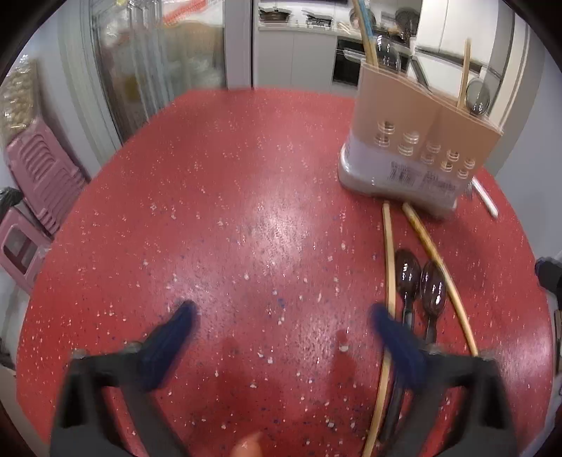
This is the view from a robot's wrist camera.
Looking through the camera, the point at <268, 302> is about 7 inches away.
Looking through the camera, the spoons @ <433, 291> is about 6 inches away.
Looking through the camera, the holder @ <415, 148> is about 7 inches away.
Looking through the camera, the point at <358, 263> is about 8 inches away.
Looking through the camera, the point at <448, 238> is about 9 inches away.
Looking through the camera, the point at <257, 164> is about 11 inches away.
